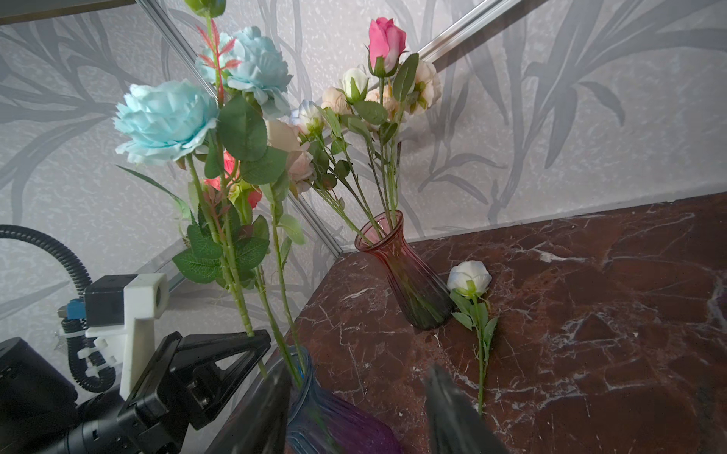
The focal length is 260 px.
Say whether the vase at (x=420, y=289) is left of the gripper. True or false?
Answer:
false
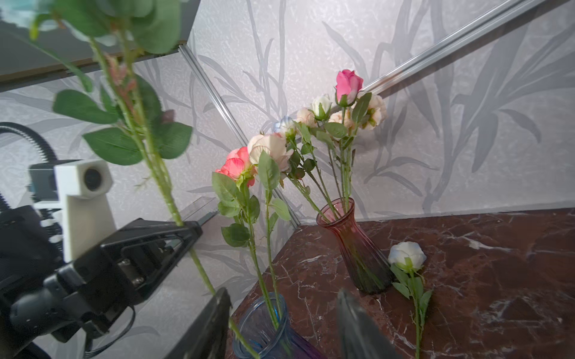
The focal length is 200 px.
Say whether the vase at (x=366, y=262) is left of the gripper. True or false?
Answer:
false
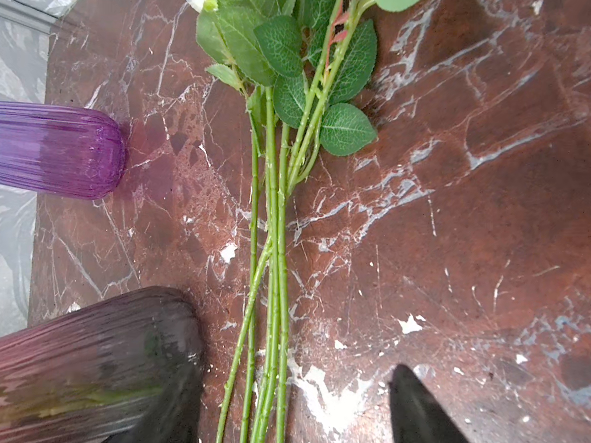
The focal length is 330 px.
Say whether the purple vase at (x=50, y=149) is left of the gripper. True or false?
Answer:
true
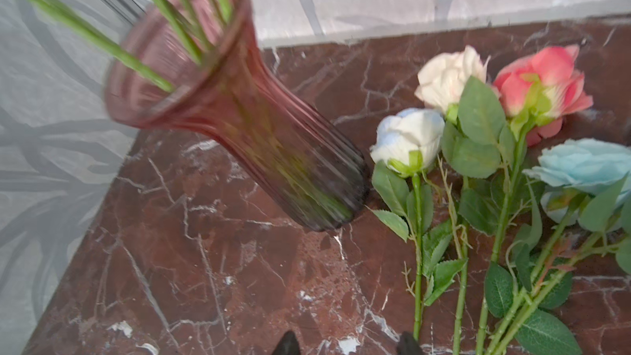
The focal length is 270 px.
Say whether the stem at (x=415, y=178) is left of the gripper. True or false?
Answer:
false
